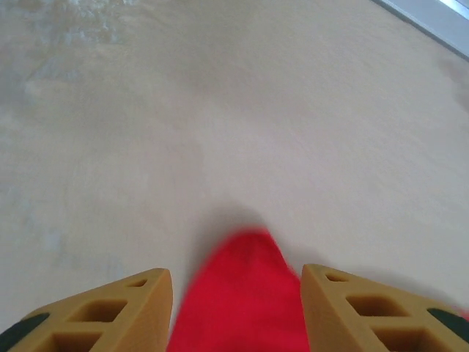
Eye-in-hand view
<question>Are you pointing at the red cloth at (242, 306) closely enough that the miss is under 2.5 centimetres? True or false?</question>
<answer>false</answer>
<question>What is the projected distance from the fingertips to the red cloth at (242, 306) along the approach direction? Give it in cm. Leave out the unit.</question>
<answer>3.9</answer>
